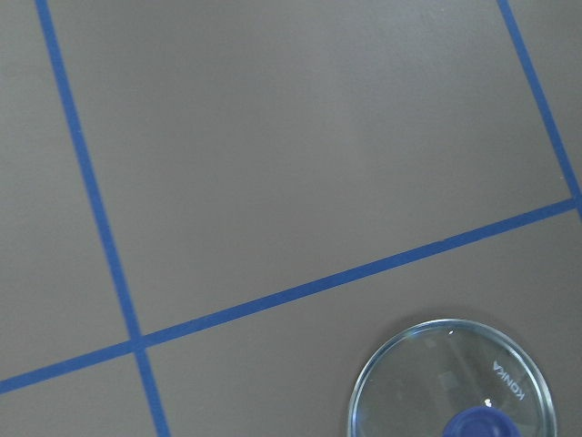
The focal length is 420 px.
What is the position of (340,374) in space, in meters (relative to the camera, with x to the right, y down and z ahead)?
(0.041, 0.128, 0.350)

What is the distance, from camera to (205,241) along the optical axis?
0.356 metres

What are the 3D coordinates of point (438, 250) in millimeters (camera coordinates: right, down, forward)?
(128, 26, 365)

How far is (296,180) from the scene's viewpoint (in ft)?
1.198

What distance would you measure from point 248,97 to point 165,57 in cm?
8.1

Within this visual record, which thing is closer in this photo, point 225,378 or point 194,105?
point 225,378

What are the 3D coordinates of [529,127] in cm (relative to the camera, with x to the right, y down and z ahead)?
(21.6, -8.4, 38.2)

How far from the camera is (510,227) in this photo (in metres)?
0.371

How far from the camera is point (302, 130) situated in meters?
0.370

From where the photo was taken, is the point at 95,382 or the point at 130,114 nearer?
the point at 95,382

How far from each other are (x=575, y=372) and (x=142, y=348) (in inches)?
14.46

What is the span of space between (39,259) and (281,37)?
0.918ft

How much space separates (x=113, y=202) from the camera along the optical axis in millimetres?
355

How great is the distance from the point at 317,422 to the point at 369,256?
14.3 cm

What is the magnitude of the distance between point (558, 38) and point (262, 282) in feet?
1.167

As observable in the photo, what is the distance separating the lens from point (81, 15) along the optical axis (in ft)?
1.214

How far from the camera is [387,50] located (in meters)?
0.382

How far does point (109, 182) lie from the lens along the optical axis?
1.169 ft

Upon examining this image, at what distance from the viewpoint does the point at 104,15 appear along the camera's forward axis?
37.1 centimetres

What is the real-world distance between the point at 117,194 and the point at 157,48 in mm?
133
